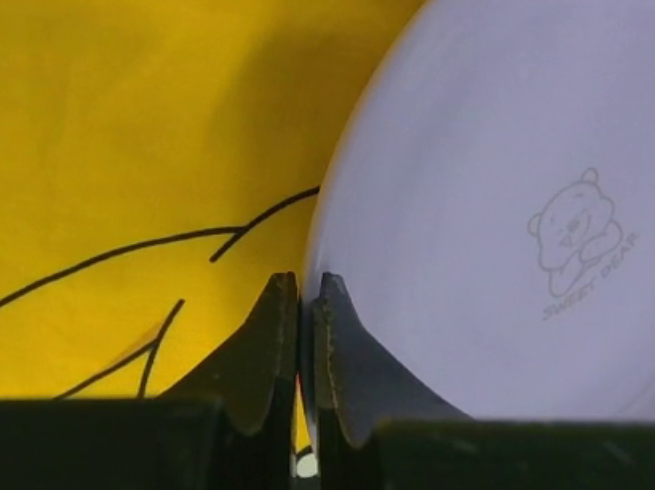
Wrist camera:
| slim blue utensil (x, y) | not in the image |
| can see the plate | yes |
